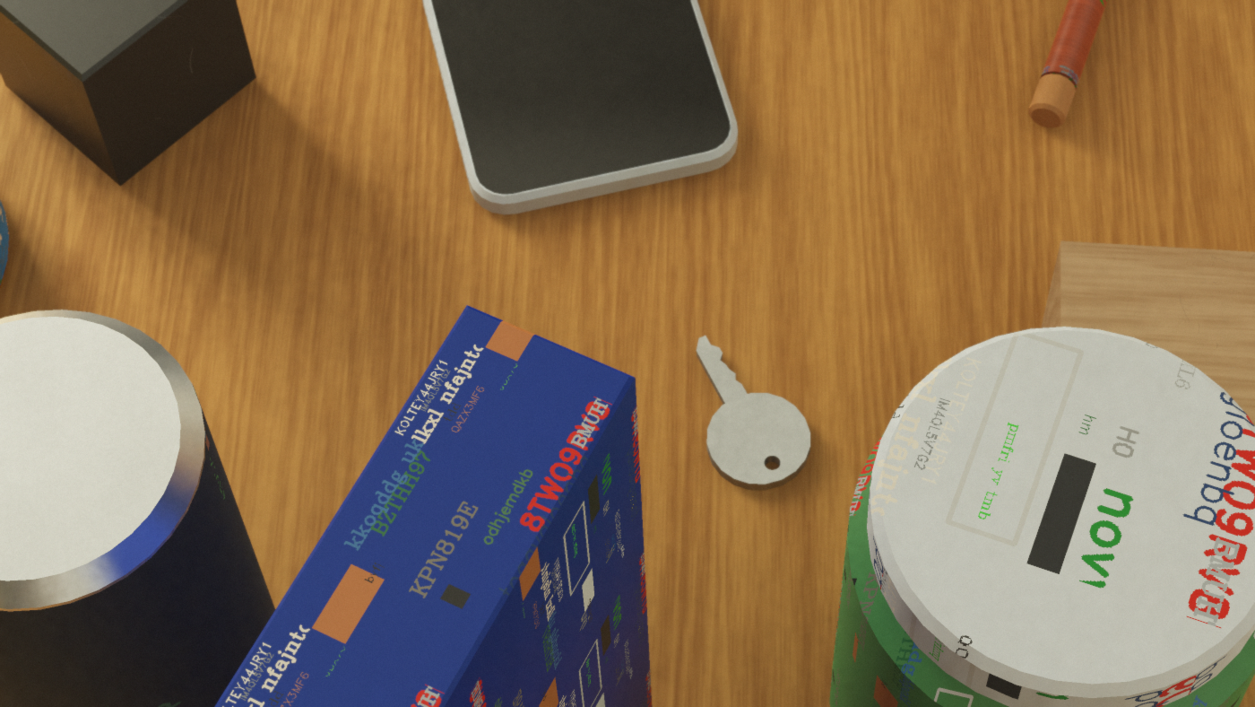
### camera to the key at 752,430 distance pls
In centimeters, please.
61.0 centimeters.

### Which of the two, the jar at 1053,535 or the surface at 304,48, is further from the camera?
The surface at 304,48.

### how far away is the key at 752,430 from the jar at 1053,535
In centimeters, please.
14.5 centimeters.

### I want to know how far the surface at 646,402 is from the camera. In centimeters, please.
61.9 centimeters.

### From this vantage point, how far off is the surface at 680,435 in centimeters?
61.4 centimeters.

